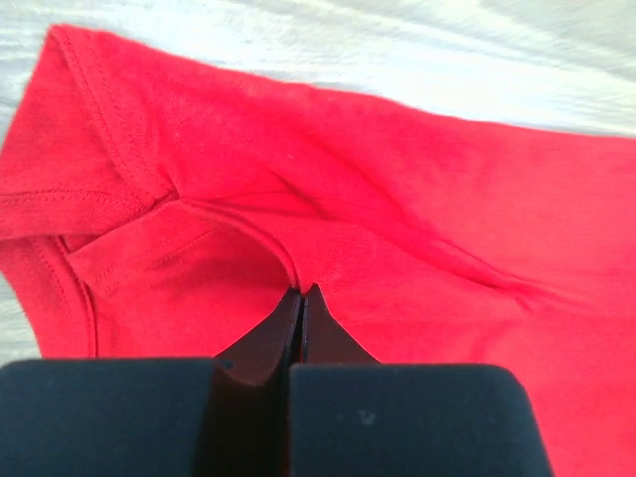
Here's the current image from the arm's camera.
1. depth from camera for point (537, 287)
Point (537, 287) appears at a camera distance of 213 millimeters.
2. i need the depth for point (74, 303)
The depth of point (74, 303) is 171 millimeters.
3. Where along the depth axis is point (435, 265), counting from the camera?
Along the camera's viewing axis, point (435, 265) is 197 millimeters out.
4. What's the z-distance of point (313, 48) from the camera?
Looking through the camera, point (313, 48) is about 173 millimeters away.
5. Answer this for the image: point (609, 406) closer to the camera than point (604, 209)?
Nope
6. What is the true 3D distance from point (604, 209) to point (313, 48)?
The real-world distance between point (604, 209) and point (313, 48) is approximately 185 millimeters.
